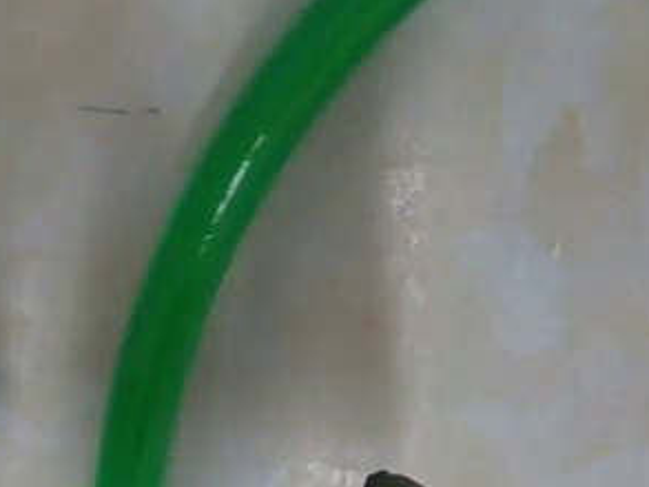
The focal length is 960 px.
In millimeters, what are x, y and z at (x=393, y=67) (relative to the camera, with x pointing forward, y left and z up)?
(163, -10, 28)

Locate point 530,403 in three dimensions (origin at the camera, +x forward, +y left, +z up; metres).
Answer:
(0.180, -0.036, -0.029)

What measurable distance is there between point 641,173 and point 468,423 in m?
0.051

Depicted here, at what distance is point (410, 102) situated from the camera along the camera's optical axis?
0.540 ft

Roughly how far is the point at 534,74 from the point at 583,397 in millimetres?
58

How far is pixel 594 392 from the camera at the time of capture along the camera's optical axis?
182 mm

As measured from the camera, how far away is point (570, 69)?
0.550 ft

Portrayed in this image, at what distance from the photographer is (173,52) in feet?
0.514

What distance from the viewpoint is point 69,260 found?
16.1 cm

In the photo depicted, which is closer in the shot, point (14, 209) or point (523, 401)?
point (14, 209)

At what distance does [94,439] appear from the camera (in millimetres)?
169

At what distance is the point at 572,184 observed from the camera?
0.172 meters

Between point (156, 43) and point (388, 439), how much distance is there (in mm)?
81

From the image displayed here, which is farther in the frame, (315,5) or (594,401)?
(594,401)

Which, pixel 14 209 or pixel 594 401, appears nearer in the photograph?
pixel 14 209

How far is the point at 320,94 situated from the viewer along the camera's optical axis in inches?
6.37

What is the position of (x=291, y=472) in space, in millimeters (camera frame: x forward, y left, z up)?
(177, 6, -42)

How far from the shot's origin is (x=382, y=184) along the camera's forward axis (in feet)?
0.548

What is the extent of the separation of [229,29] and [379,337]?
2.30 inches

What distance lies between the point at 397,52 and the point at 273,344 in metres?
0.053

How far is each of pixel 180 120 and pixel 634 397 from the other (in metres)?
0.095
